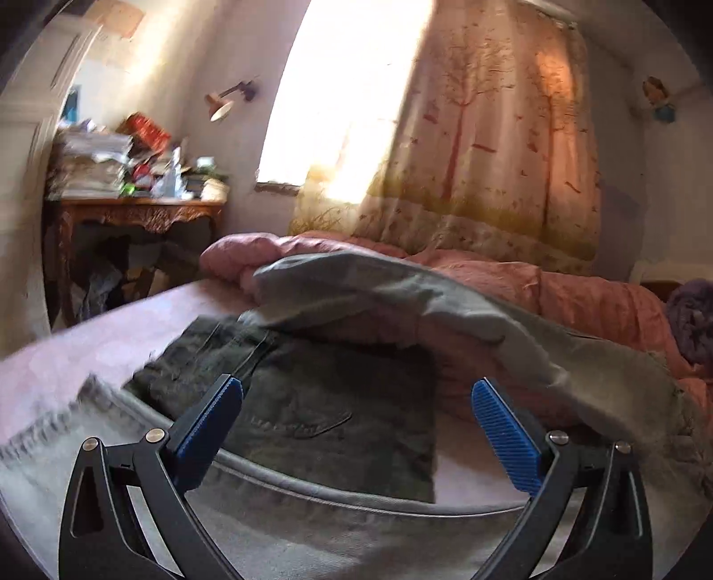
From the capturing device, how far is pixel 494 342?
30.8 centimetres

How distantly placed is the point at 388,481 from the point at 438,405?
0.592ft

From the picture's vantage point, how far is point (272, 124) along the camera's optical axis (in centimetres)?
111.7

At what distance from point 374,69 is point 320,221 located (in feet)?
2.65

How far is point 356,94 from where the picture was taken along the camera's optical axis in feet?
3.31

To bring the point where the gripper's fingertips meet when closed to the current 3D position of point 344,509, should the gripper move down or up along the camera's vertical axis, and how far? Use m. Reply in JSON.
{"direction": "down", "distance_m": 0.114}

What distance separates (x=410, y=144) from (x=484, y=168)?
0.34 m

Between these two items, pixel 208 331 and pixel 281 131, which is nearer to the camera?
pixel 208 331

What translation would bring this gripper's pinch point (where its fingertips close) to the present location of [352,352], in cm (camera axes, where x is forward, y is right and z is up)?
(23.5, -0.3, -3.9)

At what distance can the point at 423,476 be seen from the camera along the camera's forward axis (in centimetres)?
21.4

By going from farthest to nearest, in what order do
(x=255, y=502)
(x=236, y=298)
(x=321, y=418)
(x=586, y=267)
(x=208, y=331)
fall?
(x=586, y=267)
(x=236, y=298)
(x=208, y=331)
(x=321, y=418)
(x=255, y=502)

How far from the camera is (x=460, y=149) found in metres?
1.04

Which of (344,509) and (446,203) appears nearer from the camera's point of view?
(344,509)

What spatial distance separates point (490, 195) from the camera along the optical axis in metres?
1.01

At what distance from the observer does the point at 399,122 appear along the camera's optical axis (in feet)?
3.28

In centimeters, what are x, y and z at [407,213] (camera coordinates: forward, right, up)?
(112.3, 22.9, 36.5)

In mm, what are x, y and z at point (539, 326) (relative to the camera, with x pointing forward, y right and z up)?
(375, 304, -47)

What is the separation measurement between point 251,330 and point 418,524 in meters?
0.30

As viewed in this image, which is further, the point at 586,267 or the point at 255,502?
the point at 586,267

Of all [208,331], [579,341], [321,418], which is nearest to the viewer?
[321,418]

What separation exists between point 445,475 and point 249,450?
0.647ft

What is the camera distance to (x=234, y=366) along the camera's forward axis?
0.905 ft

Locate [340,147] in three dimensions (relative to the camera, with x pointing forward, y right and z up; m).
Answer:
(1.074, -0.062, 0.659)

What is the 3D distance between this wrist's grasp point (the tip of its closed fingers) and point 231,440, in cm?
14.5

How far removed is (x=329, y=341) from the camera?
1.282 ft

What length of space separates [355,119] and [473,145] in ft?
1.76

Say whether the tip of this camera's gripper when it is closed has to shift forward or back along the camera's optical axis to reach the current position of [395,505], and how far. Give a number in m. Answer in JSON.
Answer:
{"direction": "forward", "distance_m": 0.022}
